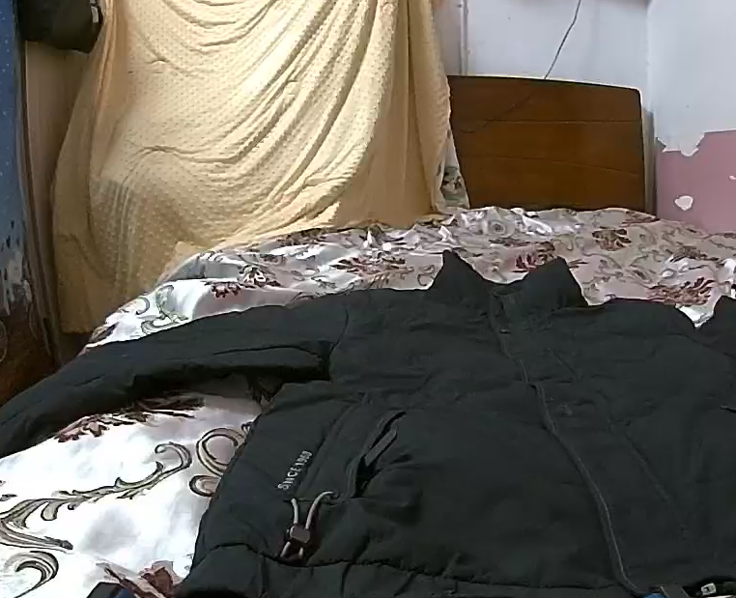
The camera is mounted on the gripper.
Question: depth from camera for the spot at pixel <267, 69>
Answer in a sentence.
Answer: From the lens, the spot at pixel <267, 69> is about 1.68 m away.

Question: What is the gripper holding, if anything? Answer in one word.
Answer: Nothing

Question: Does the wooden headboard near <545, 144> appear closer to the camera than the black zip-up jacket near <554, 453> in this picture?
Answer: No

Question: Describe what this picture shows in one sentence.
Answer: A black zip-up jacket is laid out on a bed with a floral-patterned cover, with a wooden headboard and a draped pale yellow cloth behind it.

Question: Need the camera-distance difference: the spot at pixel <729, 138> minus the spot at pixel <368, 357>. Answer in a sentence.
Answer: Behind the spot at pixel <368, 357>, at a greater camera distance, sits the spot at pixel <729, 138>, by 0.88 m.

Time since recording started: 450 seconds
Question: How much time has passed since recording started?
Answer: 450 seconds

